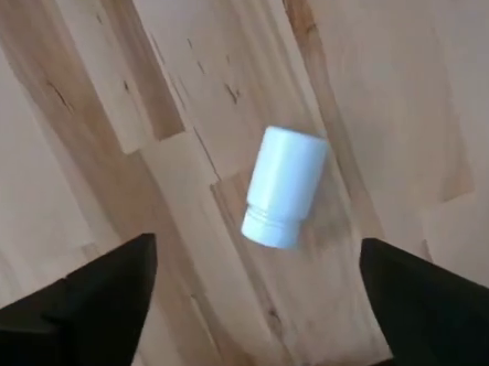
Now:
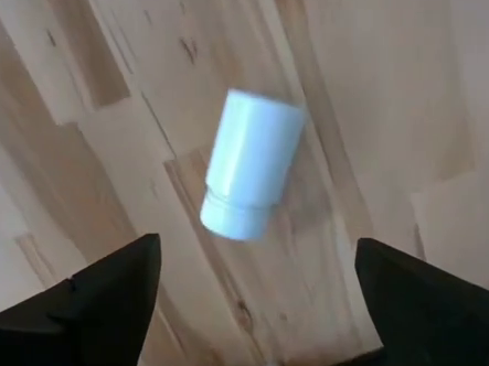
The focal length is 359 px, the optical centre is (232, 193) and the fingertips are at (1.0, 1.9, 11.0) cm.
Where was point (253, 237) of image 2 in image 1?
[287, 245]
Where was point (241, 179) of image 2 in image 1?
[277, 196]
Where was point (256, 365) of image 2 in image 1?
out of view
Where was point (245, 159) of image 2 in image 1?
[281, 180]
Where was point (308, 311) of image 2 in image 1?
[333, 319]
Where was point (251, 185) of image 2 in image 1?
[286, 202]
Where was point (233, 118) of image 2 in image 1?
[270, 148]
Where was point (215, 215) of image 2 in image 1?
[255, 228]
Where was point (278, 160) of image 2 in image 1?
[307, 181]
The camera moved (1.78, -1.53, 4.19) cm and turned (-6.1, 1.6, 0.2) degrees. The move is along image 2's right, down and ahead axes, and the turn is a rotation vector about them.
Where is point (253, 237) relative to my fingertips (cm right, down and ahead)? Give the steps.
Match in image 1: (287, 245)
Lens distortion: small
Without the rotation = (287, 245) rotated by (6.1, -1.6, -0.2) degrees = (276, 206)
Disparity in y = 206 - 237 = -31 px
Pixels from centre = 206 - 193 = 13 px
Depth = (focal length · move down - pixels from centre · move ahead) / disparity = (359 · (-1.53) - 13 · 4.19) / (-31) = (-549.27 - 54.47) / (-31) = -603.74 / (-31) = 19.5 cm
Right of the camera = (x - centre x) · depth / focal length = (253 - 232) · 19.5 / 359 = 1.1 cm
Down from the camera = (y - centre y) · depth / focal length = (237 - 193) · 19.5 / 359 = 2.4 cm
From the fingertips = (right, down, depth) - fingertips = (1.1, 2.4, 19.5) - (1.0, 1.9, 11.0) = (0.1, 0.5, 8.5) cm
Would the fingertips close on that exact spot? no
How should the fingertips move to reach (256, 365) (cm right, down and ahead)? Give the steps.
Match in image 1: out of view, so can't triangulate
Estimated depth ≈ 26.5 cm
Right of the camera = (x - centre x) · depth / focal length = (256 - 232) · 26.5 / 359 = 1.8 cm
Down from the camera = (y - centre y) · depth / focal length = (365 - 193) · 26.5 / 359 = 12.7 cm
From the fingertips = (right, down, depth) - fingertips = (1.8, 12.7, 26.5) - (1.0, 1.9, 11.0) = (0.8, 10.8, 15.5) cm
Would the fingertips close on that exact spot? no
